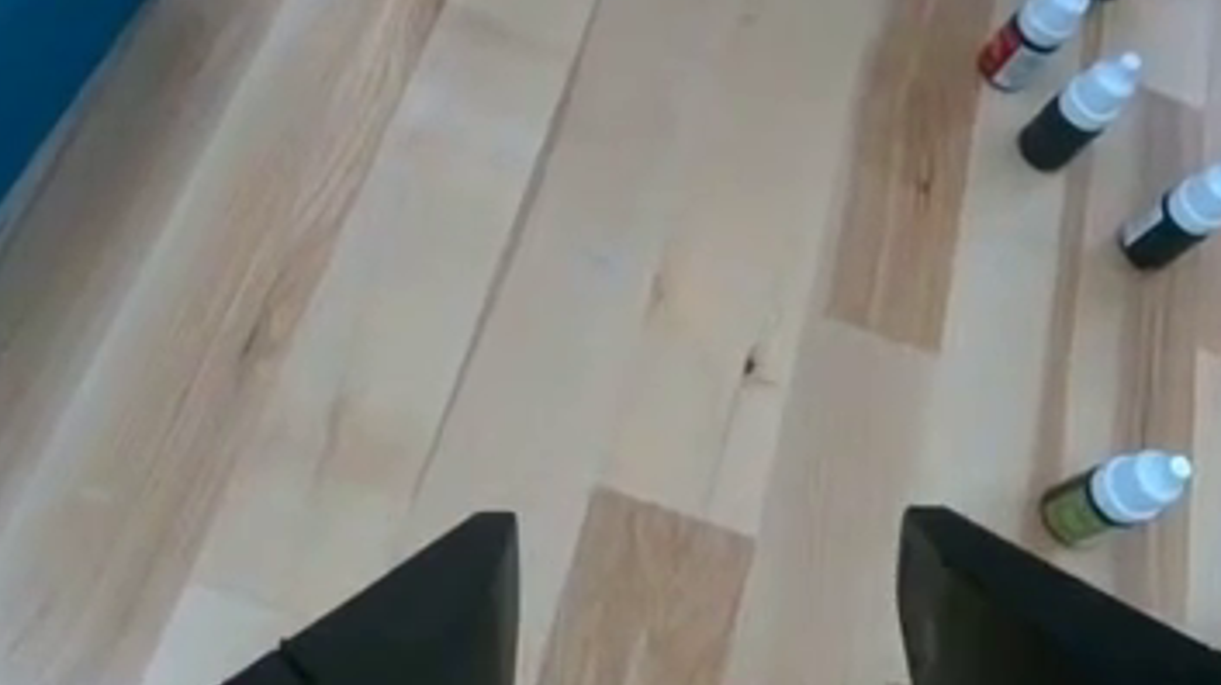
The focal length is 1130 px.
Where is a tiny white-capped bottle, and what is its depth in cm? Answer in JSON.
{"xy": [1129, 492], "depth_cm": 29.6}
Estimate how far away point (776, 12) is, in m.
0.379
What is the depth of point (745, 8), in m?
0.377
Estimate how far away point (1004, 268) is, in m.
0.360
